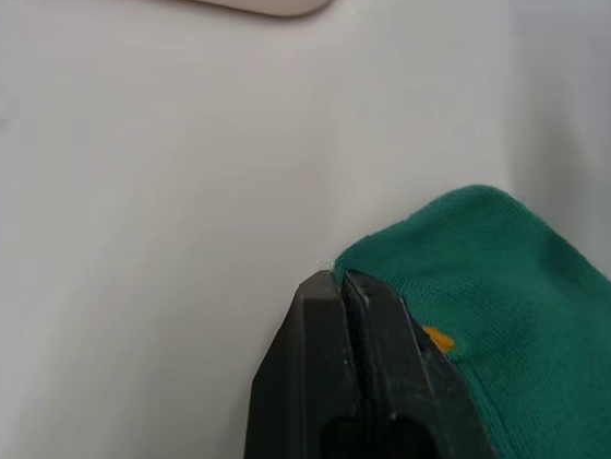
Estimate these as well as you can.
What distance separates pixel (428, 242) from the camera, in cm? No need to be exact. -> Around 11 cm.
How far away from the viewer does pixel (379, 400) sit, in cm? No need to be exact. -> The camera is 6 cm from pixel (379, 400).
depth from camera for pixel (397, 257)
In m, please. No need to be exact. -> Close to 0.11 m.
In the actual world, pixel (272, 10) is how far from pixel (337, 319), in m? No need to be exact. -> 0.14 m or so.
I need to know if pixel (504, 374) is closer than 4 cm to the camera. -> No
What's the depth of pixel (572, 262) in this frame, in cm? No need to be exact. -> 11 cm or so.
